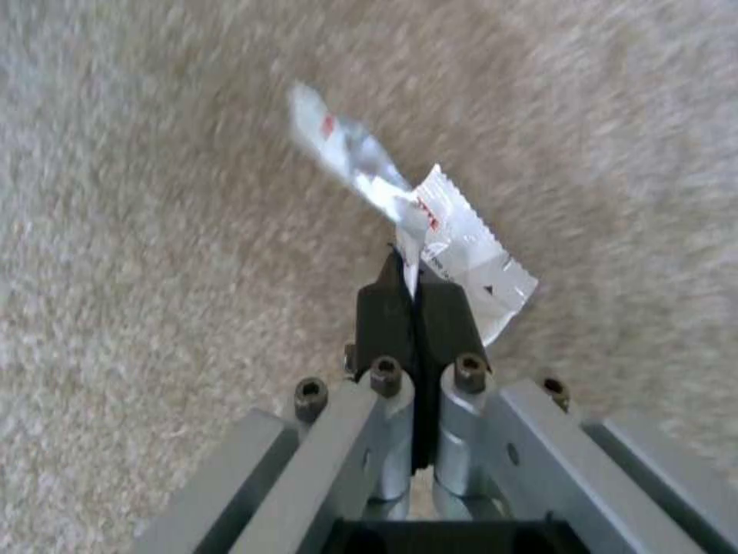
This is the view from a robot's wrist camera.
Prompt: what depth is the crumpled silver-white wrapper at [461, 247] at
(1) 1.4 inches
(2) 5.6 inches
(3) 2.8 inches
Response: (2) 5.6 inches

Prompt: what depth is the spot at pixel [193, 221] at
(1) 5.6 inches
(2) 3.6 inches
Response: (1) 5.6 inches

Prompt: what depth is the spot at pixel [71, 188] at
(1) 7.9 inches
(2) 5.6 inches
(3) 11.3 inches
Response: (2) 5.6 inches

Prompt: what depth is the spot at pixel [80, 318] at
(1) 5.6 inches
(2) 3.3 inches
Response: (1) 5.6 inches

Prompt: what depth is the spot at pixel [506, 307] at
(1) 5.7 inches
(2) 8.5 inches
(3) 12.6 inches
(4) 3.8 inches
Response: (1) 5.7 inches

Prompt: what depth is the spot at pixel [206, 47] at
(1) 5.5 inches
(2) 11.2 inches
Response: (1) 5.5 inches

